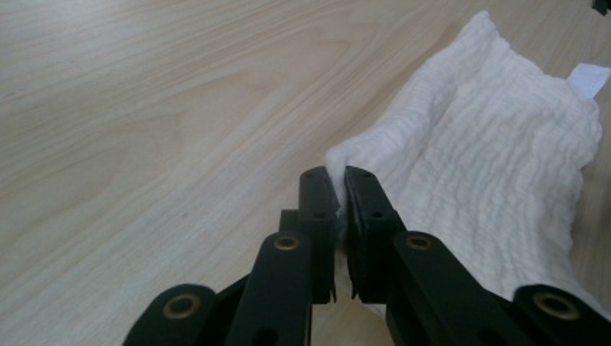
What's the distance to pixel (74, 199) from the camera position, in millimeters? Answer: 126 millimeters
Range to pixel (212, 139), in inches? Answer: 6.2 inches
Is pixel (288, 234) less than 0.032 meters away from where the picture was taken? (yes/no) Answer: no
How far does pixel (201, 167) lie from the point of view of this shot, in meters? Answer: 0.148 meters
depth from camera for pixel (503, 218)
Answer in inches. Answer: 7.1 inches
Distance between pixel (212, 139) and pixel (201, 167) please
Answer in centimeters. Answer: 1.7 centimeters
